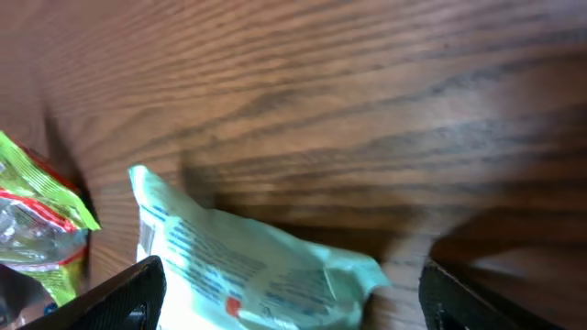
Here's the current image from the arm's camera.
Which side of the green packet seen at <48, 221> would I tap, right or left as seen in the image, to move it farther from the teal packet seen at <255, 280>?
right
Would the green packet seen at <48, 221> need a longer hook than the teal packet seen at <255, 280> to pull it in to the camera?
yes
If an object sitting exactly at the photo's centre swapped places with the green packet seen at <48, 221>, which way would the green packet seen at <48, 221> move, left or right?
right
